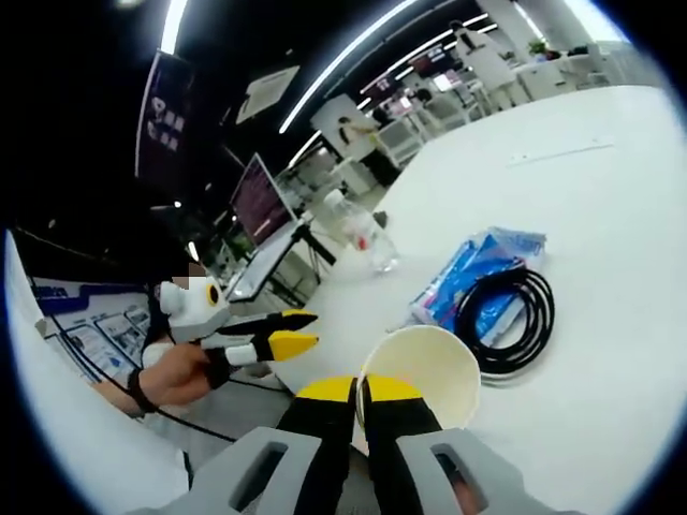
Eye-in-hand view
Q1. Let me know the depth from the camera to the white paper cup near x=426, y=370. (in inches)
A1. 4.4 in

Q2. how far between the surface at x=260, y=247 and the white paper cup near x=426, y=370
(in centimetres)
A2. 82.4 cm

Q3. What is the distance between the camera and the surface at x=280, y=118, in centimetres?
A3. 386.4 cm

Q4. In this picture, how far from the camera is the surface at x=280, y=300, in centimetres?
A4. 175.1 cm

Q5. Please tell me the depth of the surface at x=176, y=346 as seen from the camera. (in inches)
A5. 7.8 in

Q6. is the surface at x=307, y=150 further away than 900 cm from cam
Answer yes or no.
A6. No

